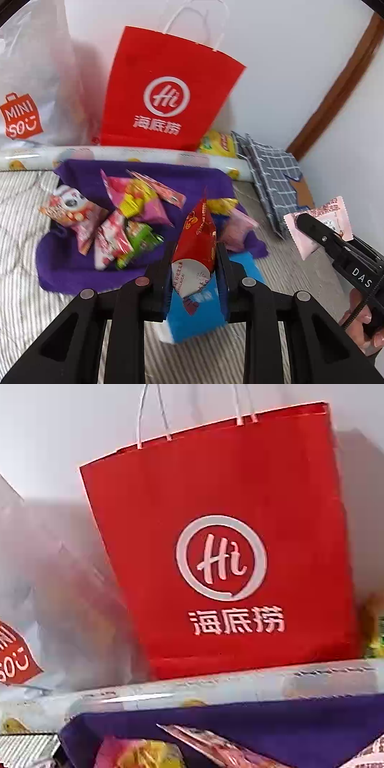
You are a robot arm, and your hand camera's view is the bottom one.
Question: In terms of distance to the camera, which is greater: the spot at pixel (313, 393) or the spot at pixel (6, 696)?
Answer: the spot at pixel (6, 696)

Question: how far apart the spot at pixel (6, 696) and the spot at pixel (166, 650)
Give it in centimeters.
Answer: 23.0 centimeters

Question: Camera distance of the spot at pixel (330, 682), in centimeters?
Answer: 36.1 centimeters

